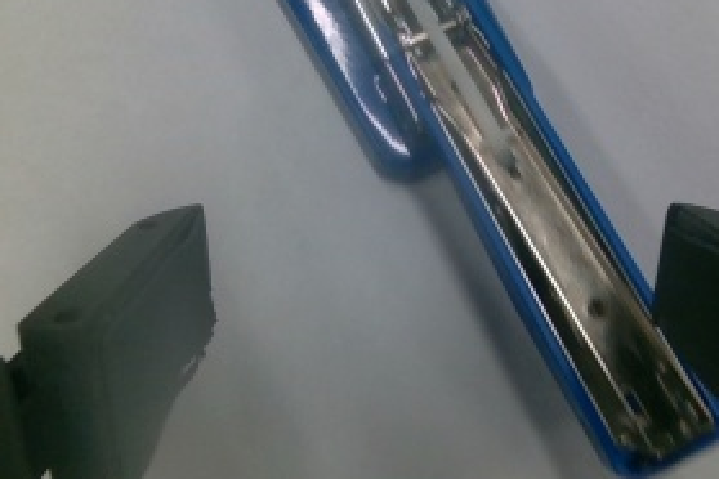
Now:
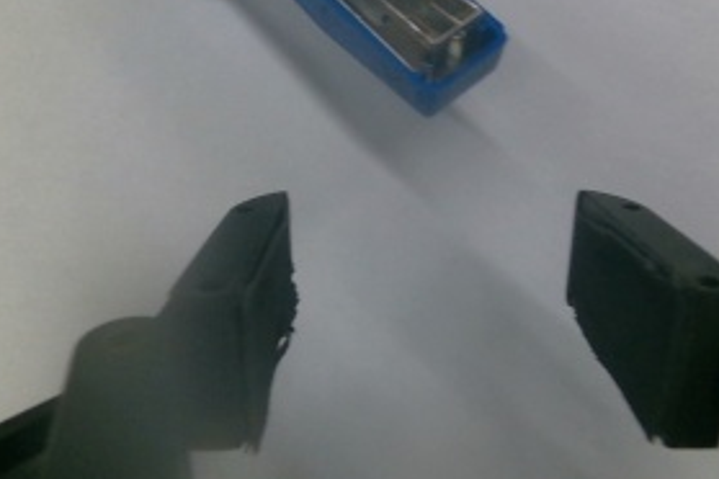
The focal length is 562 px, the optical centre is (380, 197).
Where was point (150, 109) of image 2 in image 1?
[320, 310]
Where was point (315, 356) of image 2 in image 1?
out of view
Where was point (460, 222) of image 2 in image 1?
out of view
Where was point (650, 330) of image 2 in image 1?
on the gripper
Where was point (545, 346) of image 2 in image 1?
out of view
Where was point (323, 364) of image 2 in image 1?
out of view
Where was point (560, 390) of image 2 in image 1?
out of view
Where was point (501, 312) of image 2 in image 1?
out of view
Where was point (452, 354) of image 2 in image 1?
out of view
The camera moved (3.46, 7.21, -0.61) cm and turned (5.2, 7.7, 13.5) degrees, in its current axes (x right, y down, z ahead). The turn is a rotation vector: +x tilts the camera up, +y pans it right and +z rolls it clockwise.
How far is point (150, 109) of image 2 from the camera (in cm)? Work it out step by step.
Same point in image 1: (320, 310)
Lens distortion: small
Corrected for the turn = (320, 310) rotated by (-5.2, -7.7, -13.5) degrees = (276, 387)
Parallax in y = 387 - 109 = 278 px
Pixels from centre = 387 - 197 = 190 px
Depth = (focal length * move down - pixels from centre * move ahead) / parallax = (562 * 7.21 - 190 * (-0.61)) / 278 = (4052.02 - (-115.9)) / 278 = 4167.92 / 278 = 15.0 cm
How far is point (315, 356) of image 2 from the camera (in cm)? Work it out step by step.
Same point in image 1: out of view, so can't triangulate
Depth by eye: about 12.6 cm
